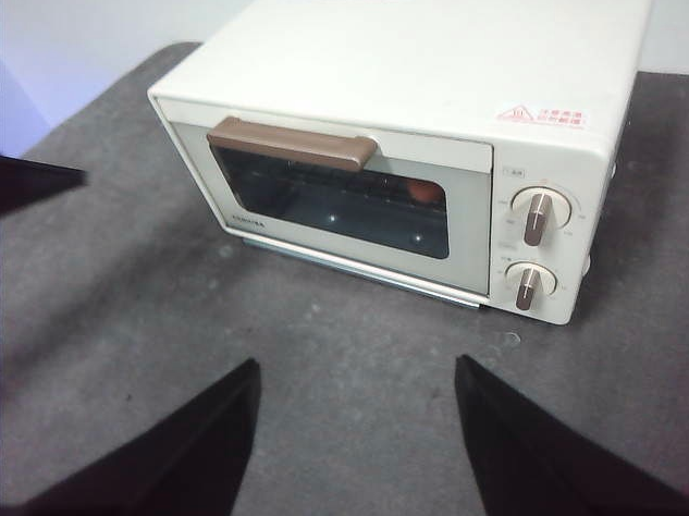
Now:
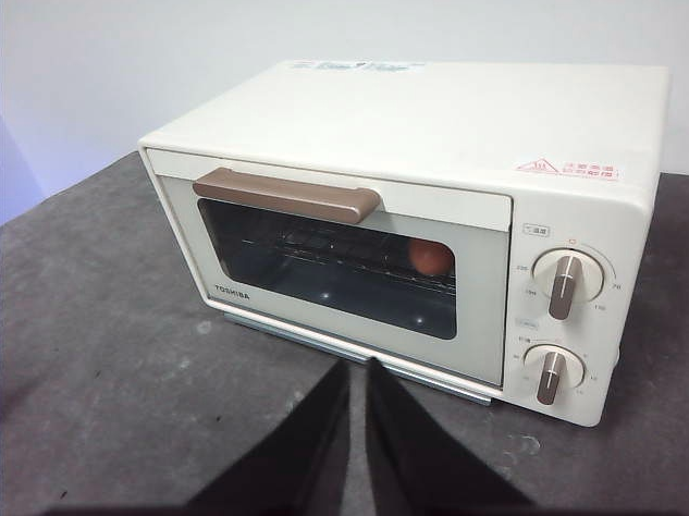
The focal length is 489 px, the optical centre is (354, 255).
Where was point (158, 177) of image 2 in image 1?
[170, 123]
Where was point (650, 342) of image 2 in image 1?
[623, 246]
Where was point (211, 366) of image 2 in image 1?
[237, 286]
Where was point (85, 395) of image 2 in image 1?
[132, 316]
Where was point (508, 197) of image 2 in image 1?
[489, 145]
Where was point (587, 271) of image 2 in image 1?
[556, 206]
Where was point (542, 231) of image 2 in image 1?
[519, 173]
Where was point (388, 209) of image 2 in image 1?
[385, 154]
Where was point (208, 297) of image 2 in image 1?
[226, 225]
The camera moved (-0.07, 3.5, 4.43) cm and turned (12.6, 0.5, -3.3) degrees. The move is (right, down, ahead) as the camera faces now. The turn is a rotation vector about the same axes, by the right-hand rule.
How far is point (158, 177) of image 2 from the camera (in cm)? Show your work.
In image 1: (170, 123)
Lens distortion: small
Without the rotation = (170, 123) rotated by (-12.6, -0.5, 3.3) degrees = (176, 223)
Disparity in y = 223 - 177 = 46 px
Pixels from centre = 223 - 255 = -32 px
Depth = (focal length * move down - pixels from centre * move ahead) / disparity = (489 * 3.5 - (-32) * 4.43) / 46 = (1711.5 - (-141.76)) / 46 = 1853.26 / 46 = 40.3 cm
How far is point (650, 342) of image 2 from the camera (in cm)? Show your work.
In image 1: (623, 246)
Lens distortion: small
Without the rotation = (623, 246) rotated by (-12.6, -0.5, 3.3) degrees = (621, 371)
Disparity in x = 621 - 650 = -29 px
Pixels from centre = 621 - 354 = 267 px
Depth = (focal length * move right - pixels from centre * move ahead) / disparity = (489 * (-0.07) - 267 * 4.43) / (-29) = (-34.23 - 1182.81) / (-29) = -1217.04 / (-29) = 42.0 cm
